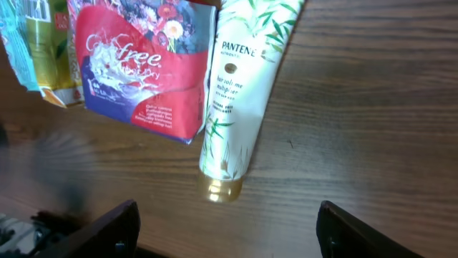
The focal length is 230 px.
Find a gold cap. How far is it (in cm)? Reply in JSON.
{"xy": [220, 190], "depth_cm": 22.3}
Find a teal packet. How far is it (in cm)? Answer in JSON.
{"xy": [13, 33], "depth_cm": 28.8}
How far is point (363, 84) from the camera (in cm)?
18.7
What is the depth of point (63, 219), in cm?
47.5
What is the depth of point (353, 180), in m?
0.219
